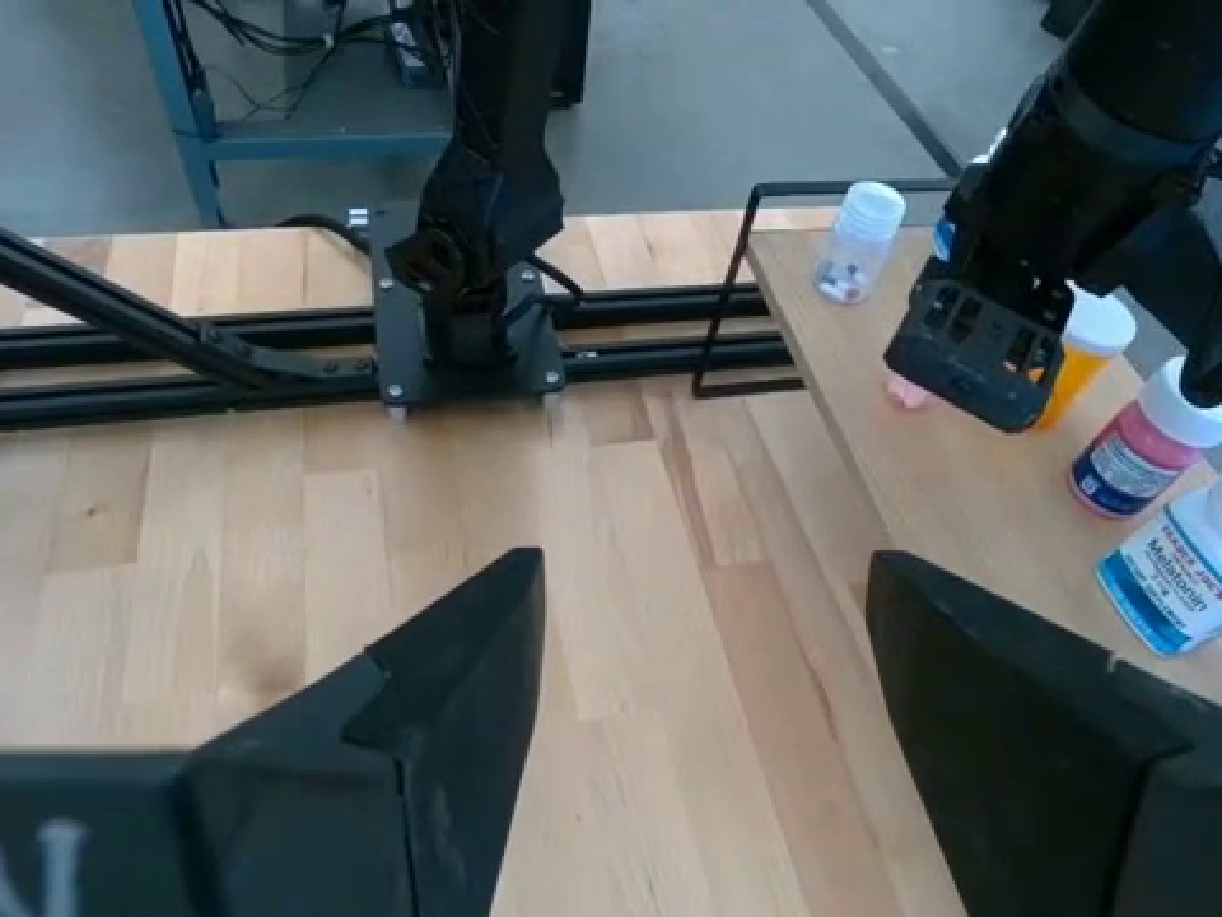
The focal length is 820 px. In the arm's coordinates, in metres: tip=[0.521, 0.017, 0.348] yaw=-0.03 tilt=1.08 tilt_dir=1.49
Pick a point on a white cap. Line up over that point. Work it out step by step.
White cap: at (1200, 429)
Where the gripper would land: below the image
Gap right in the image ≈ 0.249 m
Gap up in the image ≈ 0.178 m
Image right, in the arm's axes = (cos(yaw), sin(yaw)) = (cos(-0.03), sin(-0.03)) = (1.000, -0.030)
Image up, in the arm's axes = (-sin(yaw), cos(yaw)) = (0.030, 1.000)
Move = gap right * image right + gap up * image up = 0.249 * (1.000, -0.030) + 0.178 * (0.030, 1.000) = (0.254, 0.171) m
Target = tip + move = (0.521, 0.017) + (0.254, 0.171) = (0.775, 0.188) m
Distance to move = sqrt(0.254^2 + 0.171^2) = 0.306 m
Lined up before the move (within 0.02 m)? 0.306 >= 0.02, so no
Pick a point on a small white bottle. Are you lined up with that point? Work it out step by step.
Small white bottle: at (856, 253)
Where the gripper would land: below the image
Gap right in the image ≈ 0.132 m
Gap up in the image ≈ 0.324 m
Image right, in the arm's axes = (cos(yaw), sin(yaw)) = (cos(-0.03), sin(-0.03)) = (1.000, -0.030)
Image up, in the arm's axes = (-sin(yaw), cos(yaw)) = (0.030, 1.000)
Move = gap right * image right + gap up * image up = 0.132 * (1.000, -0.030) + 0.324 * (0.030, 1.000) = (0.142, 0.320) m
Target = tip + move = (0.521, 0.017) + (0.142, 0.320) = (0.663, 0.337) m
Distance to move = sqrt(0.142^2 + 0.320^2) = 0.350 m
Lined up (within 0.02 m)? 0.350 >= 0.02, so no
